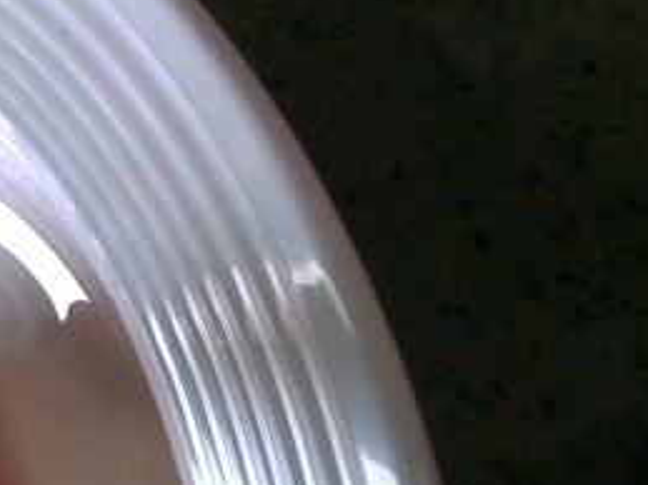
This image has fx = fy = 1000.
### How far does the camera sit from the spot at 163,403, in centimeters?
The camera is 9.8 cm from the spot at 163,403.

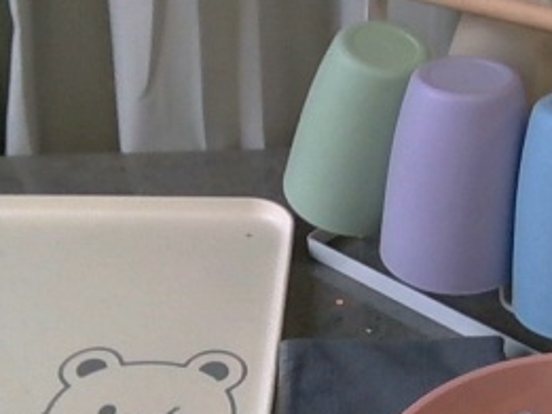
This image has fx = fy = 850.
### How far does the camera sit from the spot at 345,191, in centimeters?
The camera is 47.8 cm from the spot at 345,191.

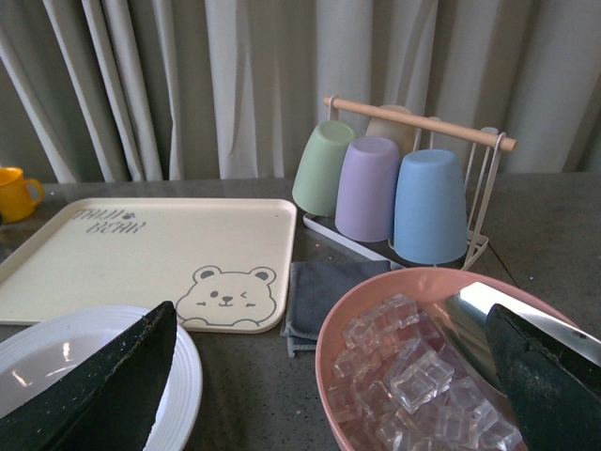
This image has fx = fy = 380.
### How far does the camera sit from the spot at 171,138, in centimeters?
The camera is 66.2 cm from the spot at 171,138.

